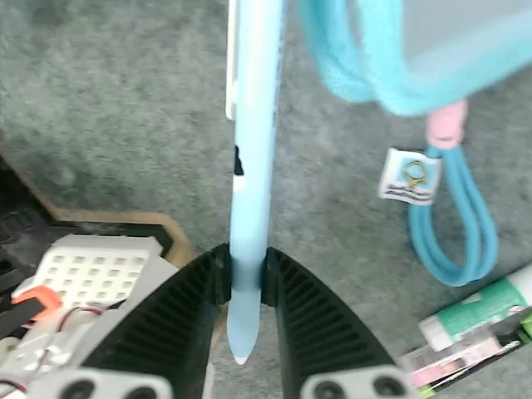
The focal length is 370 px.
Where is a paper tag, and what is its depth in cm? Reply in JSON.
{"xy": [409, 176], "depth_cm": 20.2}
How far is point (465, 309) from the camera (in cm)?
22.7
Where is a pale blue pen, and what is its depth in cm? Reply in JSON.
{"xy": [253, 124], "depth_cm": 10.7}
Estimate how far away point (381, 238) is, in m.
0.218
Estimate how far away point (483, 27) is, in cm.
17.4
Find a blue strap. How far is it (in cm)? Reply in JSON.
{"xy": [465, 224], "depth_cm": 21.3}
